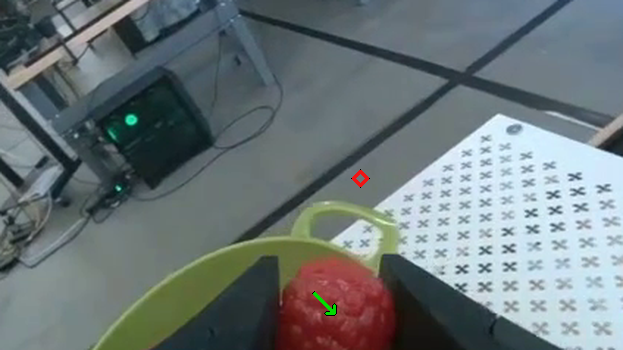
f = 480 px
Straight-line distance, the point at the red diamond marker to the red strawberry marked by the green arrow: 6.6ft.
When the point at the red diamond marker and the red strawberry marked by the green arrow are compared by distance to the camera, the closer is the red strawberry marked by the green arrow.
